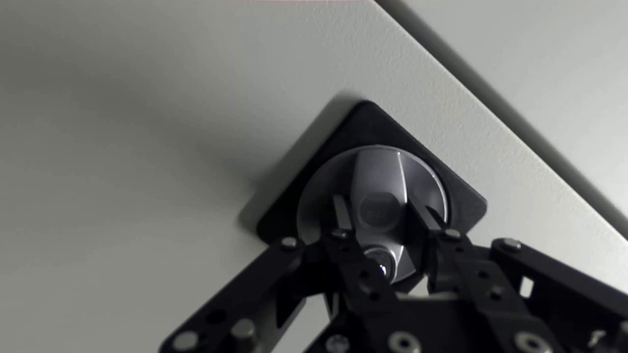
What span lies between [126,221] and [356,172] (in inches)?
4.34

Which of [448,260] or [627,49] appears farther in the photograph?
[627,49]

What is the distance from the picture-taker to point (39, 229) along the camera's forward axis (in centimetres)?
15.8

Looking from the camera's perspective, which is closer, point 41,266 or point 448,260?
point 448,260

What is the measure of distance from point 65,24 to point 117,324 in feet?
0.466

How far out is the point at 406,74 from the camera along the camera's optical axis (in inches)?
5.74

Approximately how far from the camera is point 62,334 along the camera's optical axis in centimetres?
17.3

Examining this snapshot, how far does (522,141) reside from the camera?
15.6cm

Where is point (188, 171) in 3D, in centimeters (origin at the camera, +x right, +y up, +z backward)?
(-5.5, 0.2, -15.3)

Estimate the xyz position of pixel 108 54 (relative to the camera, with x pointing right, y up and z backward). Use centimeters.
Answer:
(-8.2, 5.0, -13.8)

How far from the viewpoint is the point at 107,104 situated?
0.144 m

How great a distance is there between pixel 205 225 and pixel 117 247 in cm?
4.4

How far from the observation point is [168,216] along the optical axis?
159 mm

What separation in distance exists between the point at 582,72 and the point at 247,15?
5.84 inches

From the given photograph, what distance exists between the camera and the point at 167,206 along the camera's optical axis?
157 mm

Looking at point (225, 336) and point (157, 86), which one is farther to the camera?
point (157, 86)

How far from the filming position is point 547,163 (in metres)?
0.161
